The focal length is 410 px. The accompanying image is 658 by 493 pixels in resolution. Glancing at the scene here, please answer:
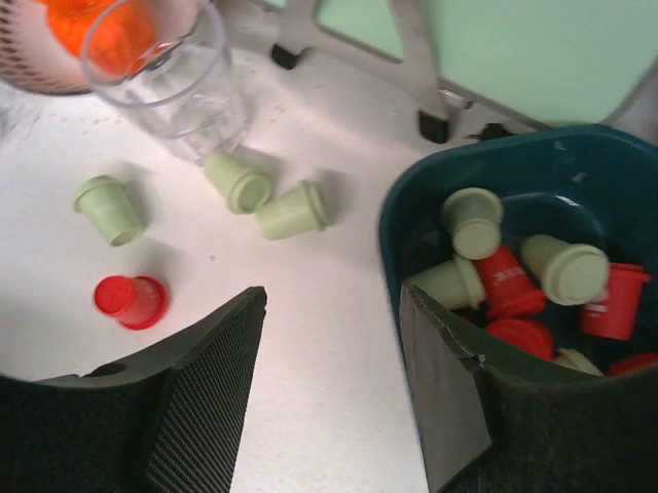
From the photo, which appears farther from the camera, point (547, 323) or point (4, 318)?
point (4, 318)

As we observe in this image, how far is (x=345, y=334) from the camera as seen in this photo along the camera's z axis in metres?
0.261

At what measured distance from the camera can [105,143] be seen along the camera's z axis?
12.39 inches

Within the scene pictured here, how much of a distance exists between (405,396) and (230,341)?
17.4 centimetres

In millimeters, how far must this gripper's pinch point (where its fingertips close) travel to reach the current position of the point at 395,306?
65

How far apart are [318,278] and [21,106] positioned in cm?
29.0

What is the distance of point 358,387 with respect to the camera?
25.2 centimetres

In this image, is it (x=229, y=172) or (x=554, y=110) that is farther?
(x=229, y=172)

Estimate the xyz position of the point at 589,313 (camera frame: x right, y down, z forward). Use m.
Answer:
(0.150, 0.038, 0.233)

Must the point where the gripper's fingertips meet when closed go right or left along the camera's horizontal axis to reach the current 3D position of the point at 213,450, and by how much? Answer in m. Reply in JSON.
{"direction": "left", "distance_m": 0.021}

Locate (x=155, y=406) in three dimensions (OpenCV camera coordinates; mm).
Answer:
(-27, 24, 62)

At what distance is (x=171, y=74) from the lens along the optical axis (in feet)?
0.927

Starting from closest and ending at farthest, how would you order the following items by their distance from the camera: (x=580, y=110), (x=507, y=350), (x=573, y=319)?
(x=507, y=350) → (x=580, y=110) → (x=573, y=319)

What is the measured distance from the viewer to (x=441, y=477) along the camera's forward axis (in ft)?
0.310

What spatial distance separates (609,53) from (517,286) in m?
0.127

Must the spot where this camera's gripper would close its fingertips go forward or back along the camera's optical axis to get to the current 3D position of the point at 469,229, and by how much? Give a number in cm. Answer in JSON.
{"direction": "forward", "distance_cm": 8.2}

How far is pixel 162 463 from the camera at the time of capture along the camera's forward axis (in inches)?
2.63

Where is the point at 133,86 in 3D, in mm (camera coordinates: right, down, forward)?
(-135, -111, 272)

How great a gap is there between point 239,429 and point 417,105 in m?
0.262

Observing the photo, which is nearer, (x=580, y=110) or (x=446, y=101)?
(x=580, y=110)

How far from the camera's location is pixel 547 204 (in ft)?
0.881

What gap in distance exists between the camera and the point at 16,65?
12.29 inches

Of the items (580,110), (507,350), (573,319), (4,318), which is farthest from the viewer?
(4,318)

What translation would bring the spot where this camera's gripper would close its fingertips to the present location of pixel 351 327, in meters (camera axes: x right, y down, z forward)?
(0.018, 0.033, 0.113)

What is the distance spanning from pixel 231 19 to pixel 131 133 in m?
0.127

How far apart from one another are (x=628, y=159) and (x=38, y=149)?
1.347 ft

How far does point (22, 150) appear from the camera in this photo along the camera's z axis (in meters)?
0.319
